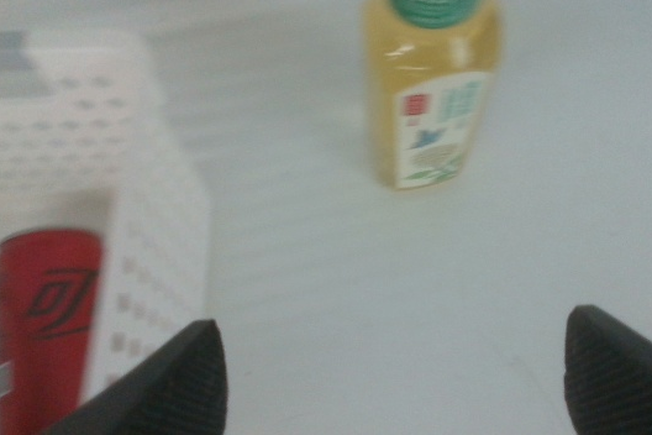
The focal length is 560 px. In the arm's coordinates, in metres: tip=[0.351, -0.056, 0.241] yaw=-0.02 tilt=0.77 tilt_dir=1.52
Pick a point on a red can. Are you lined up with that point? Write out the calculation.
Red can: at (43, 313)
Where the gripper would land if lowered vertically: (389, 416)
Error right in the picture ≈ -0.168 m
Error up in the picture ≈ 0.049 m
Picture right, in the arm's axes = (cos(yaw), sin(yaw)) = (cos(-0.02), sin(-0.02)) = (1.000, -0.020)
Picture up, in the arm's axes = (-sin(yaw), cos(yaw)) = (0.020, 1.000)
Move = error right × picture right + error up × picture up = -0.168 × (1.000, -0.020) + 0.049 × (0.020, 1.000) = (-0.167, 0.052) m
Goal = tip + move = (0.351, -0.056) + (-0.167, 0.052) = (0.184, -0.004) m
Length of the move = √((-0.167)² + 0.052²) = 0.175 m
Lined up (within 0.02 m)? 0.175 ≥ 0.02, so no
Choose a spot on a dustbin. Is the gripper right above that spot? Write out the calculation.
Dustbin: at (150, 202)
Where the gripper would land if lowered vertically: (389, 416)
Error right in the picture ≈ -0.107 m
Error up in the picture ≈ 0.088 m
Picture right, in the arm's axes = (cos(yaw), sin(yaw)) = (cos(-0.02), sin(-0.02)) = (1.000, -0.020)
Picture up, in the arm's axes = (-sin(yaw), cos(yaw)) = (0.020, 1.000)
Move = error right × picture right + error up × picture up = -0.107 × (1.000, -0.020) + 0.088 × (0.020, 1.000) = (-0.105, 0.090) m
Goal = tip + move = (0.351, -0.056) + (-0.105, 0.090) = (0.246, 0.034) m
Length of the move = √((-0.105)² + 0.090²) = 0.138 m
Lined up (within 0.02 m)? 0.138 ≥ 0.02, so no
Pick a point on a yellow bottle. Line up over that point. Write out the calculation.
Yellow bottle: at (438, 90)
Where the gripper would land if lowered vertically: (389, 416)
Error right in the picture ≈ 0.023 m
Error up in the picture ≈ 0.125 m
Picture right, in the arm's axes = (cos(yaw), sin(yaw)) = (cos(-0.02), sin(-0.02)) = (1.000, -0.020)
Picture up, in the arm's axes = (-sin(yaw), cos(yaw)) = (0.020, 1.000)
Move = error right × picture right + error up × picture up = 0.023 × (1.000, -0.020) + 0.125 × (0.020, 1.000) = (0.025, 0.125) m
Goal = tip + move = (0.351, -0.056) + (0.025, 0.125) = (0.376, 0.069) m
Length of the move = √(0.025² + 0.125²) = 0.127 m
Lined up to begin with (within 0.02 m)? 0.127 ≥ 0.02, so no
